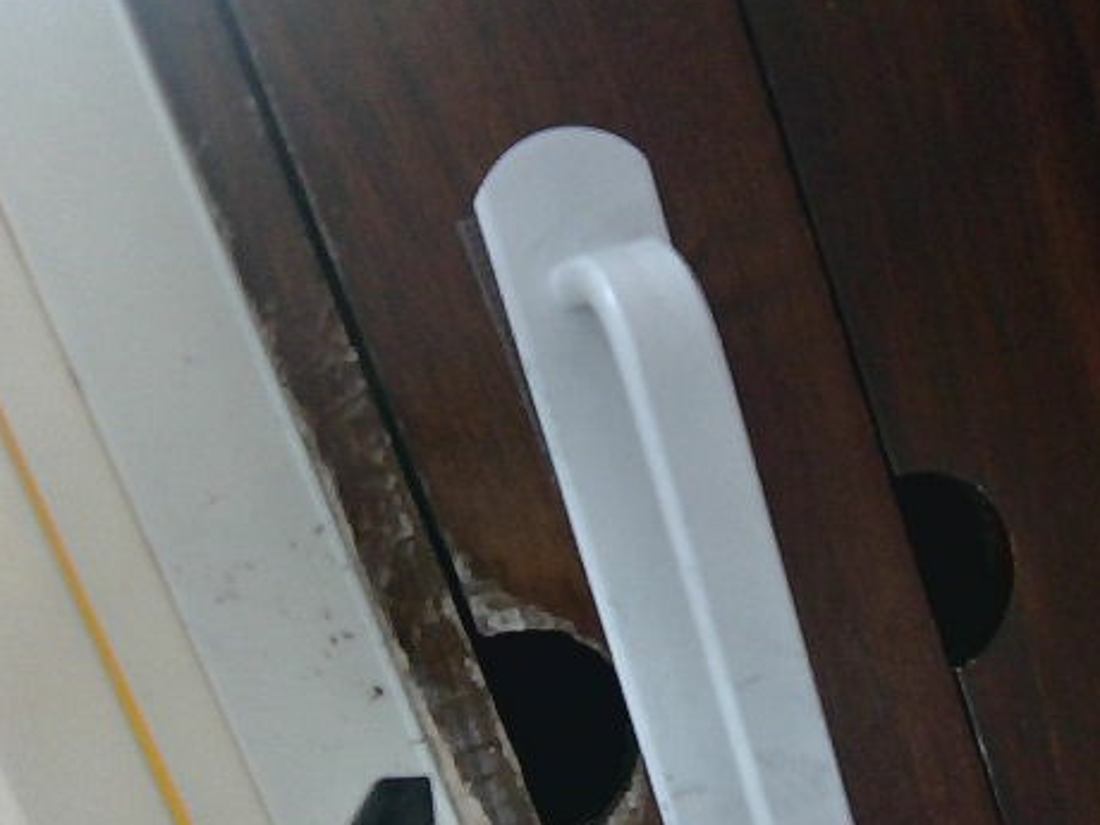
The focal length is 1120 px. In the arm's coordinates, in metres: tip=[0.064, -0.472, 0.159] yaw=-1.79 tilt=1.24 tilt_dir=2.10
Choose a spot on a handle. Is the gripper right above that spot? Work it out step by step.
Handle: pixel (618, 347)
Spot straight below the gripper: (774, 770)
Gap right in the image ≈ -0.051 m
Gap up in the image ≈ 0.040 m
Image right, in the arm's axes = (cos(yaw), sin(yaw)) = (cos(-1.79), sin(-1.79)) = (-0.217, -0.976)
Image up, in the arm's axes = (-sin(yaw), cos(yaw)) = (0.976, -0.217)
Move = gap right * image right + gap up * image up = -0.051 * (-0.217, -0.976) + 0.040 * (0.976, -0.217) = (0.050, 0.041) m
Goal = tip + move = (0.064, -0.472) + (0.050, 0.041) = (0.114, -0.431) m
Distance to move = sqrt(0.050^2 + 0.041^2) = 0.065 m
Lined up (within 0.02 m)? 0.065 >= 0.02, so no
